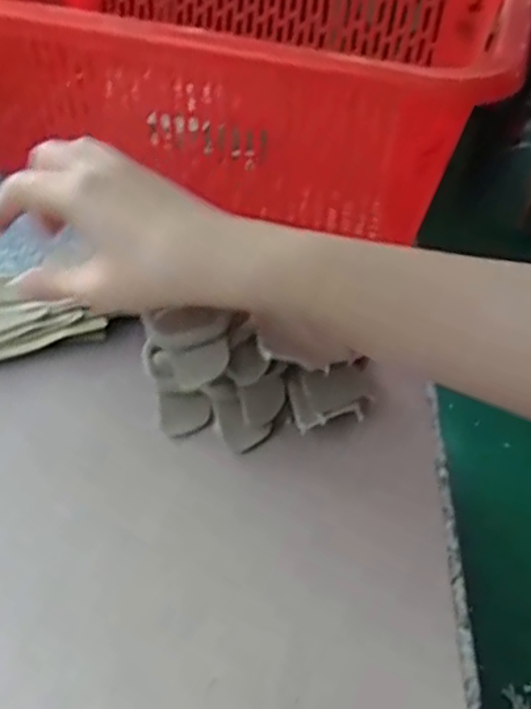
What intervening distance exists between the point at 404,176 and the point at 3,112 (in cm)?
30.1

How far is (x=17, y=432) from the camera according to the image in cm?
43.2

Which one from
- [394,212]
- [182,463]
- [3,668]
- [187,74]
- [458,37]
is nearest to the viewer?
[3,668]

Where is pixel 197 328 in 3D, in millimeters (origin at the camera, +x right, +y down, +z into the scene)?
(-37, -14, 413)

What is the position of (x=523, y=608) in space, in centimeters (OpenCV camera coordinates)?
(41.2, 40.6, 124.0)

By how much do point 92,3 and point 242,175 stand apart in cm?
33.5

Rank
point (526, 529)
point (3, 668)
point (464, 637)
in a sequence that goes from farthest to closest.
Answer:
point (526, 529), point (464, 637), point (3, 668)

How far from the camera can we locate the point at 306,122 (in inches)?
19.33

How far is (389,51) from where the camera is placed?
725 mm

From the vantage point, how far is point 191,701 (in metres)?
0.34

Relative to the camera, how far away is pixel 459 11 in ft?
2.19

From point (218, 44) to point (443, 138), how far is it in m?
0.15

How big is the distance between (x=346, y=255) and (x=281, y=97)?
5.90 inches

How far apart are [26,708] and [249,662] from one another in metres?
0.10

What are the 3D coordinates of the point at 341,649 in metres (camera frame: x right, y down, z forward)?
(0.036, 0.143, 0.371)

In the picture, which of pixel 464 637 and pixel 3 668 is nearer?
pixel 3 668

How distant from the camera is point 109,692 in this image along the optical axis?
33.5 centimetres

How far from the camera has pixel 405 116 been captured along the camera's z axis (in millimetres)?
468

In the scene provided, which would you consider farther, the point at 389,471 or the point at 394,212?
the point at 394,212

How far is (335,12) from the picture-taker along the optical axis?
71.0 cm

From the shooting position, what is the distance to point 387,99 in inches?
17.96

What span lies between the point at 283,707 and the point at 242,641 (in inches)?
1.40

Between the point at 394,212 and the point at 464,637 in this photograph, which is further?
the point at 394,212
